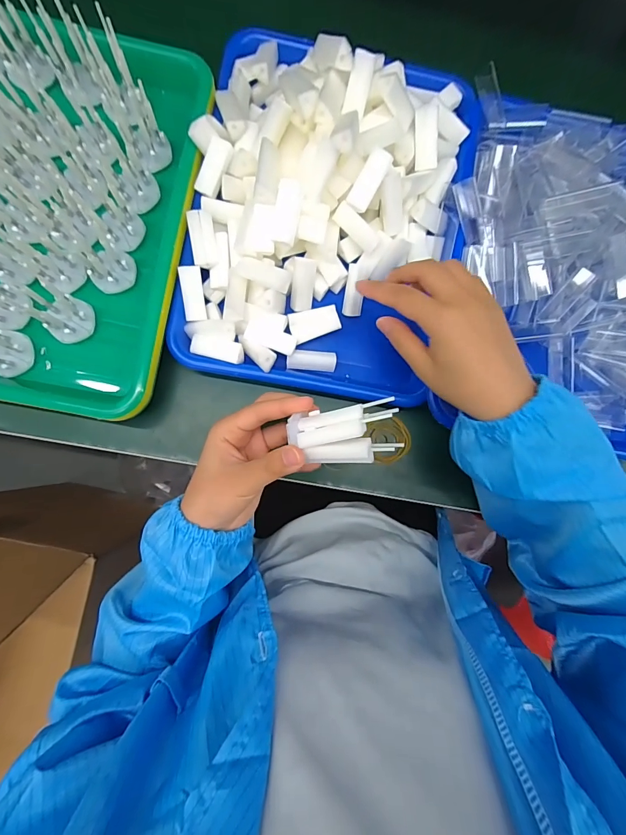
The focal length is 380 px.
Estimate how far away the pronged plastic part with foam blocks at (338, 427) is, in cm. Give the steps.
Endpoints: (286, 431), (399, 410)
True size ≈ 7.8 cm
Size in the image = √((399 - 286)² + (431 - 410)²) = 115 px
Depth = focal length × true size / size in the image = 380 × 7.8 / 115 = 25.8 cm
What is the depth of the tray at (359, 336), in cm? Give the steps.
Endpoints: (310, 39), (240, 379)
True size ≈ 30.4 cm
Size in the image = √((310 - 240)² + (379 - 39)²) = 347 px
Depth = focal length × true size / size in the image = 380 × 30.4 / 347 = 33.3 cm
